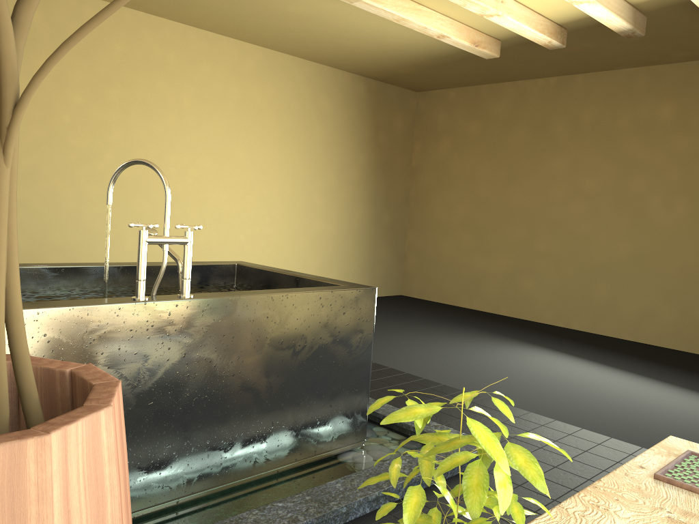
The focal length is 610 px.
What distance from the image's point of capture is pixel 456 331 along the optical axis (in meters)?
5.75

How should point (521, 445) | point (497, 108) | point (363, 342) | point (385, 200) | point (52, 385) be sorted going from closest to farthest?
1. point (52, 385)
2. point (363, 342)
3. point (521, 445)
4. point (497, 108)
5. point (385, 200)

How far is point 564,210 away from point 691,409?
9.85 feet

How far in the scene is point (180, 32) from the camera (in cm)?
550

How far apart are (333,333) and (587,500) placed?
124 cm

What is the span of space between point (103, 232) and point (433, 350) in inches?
117

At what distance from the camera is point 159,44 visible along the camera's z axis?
5372mm

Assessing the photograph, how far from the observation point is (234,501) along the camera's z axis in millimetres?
2176

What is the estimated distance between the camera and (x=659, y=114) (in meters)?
5.75

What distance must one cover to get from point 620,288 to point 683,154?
4.57 feet

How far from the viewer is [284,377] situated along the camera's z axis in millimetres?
2376

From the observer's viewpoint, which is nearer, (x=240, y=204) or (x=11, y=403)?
(x=11, y=403)

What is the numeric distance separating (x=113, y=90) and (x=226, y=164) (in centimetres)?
125

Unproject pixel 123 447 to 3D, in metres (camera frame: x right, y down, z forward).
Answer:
(-0.14, 0.12, 0.37)

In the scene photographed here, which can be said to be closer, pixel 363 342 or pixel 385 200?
pixel 363 342

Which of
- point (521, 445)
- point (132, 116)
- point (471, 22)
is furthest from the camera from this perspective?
point (132, 116)

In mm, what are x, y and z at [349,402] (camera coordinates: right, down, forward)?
(-1, 657, 2649)

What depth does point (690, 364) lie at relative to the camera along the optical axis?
5074mm

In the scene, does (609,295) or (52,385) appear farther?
(609,295)

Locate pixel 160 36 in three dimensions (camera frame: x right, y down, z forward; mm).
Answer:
(-1680, -1920, 5370)

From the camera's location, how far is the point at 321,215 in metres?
6.92

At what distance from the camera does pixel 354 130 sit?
7145 millimetres

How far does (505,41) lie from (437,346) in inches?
108
